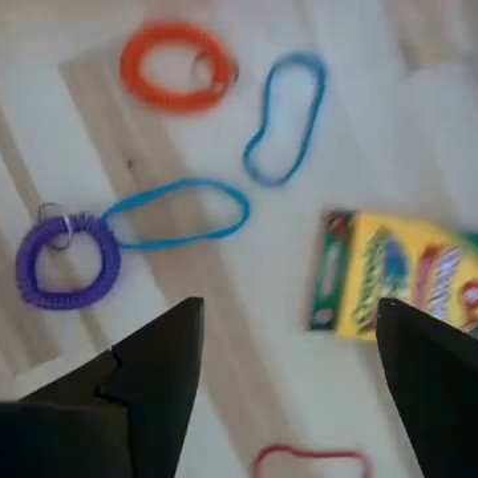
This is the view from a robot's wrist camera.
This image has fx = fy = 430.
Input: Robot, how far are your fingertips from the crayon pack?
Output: 15.9 cm
